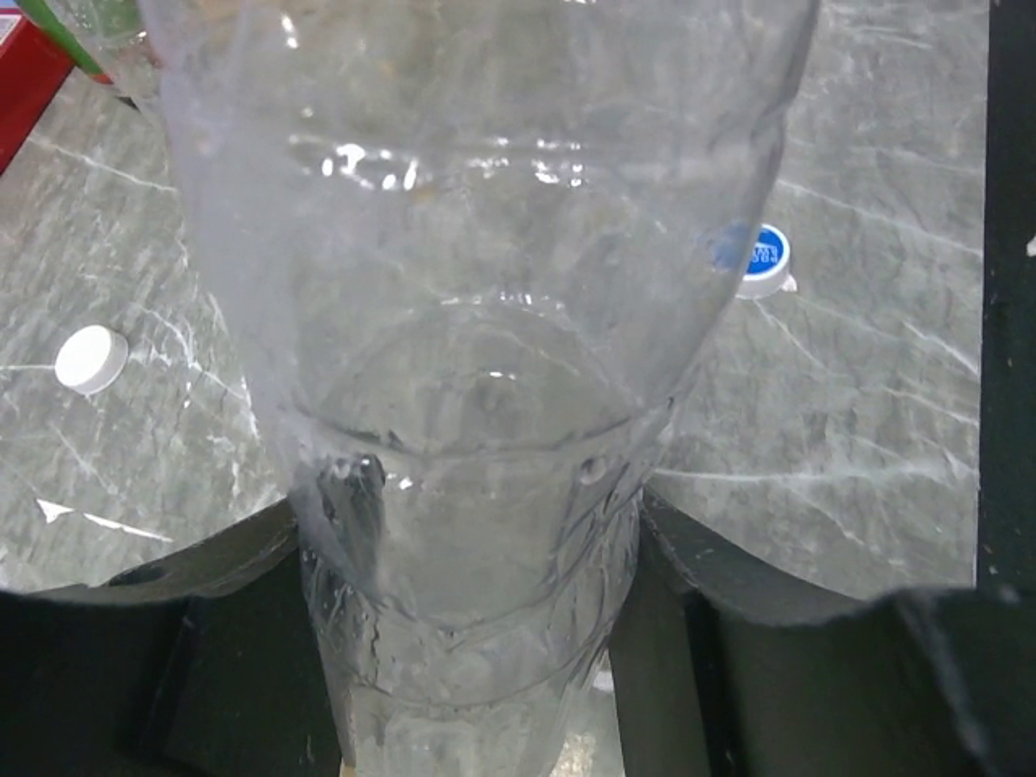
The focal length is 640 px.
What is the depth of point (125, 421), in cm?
34.6
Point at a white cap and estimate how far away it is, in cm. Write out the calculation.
Location: (91, 356)
Endpoints: (75, 391), (106, 328)
Span in pixels = √((106 - 75)² + (391 - 328)²) = 70 px
Real span ≈ 3.9 cm
Depth = focal length × real span / span in pixels = 640 × 3.9 / 70 = 35.7 cm
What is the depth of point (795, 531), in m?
0.232
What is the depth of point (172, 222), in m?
0.404
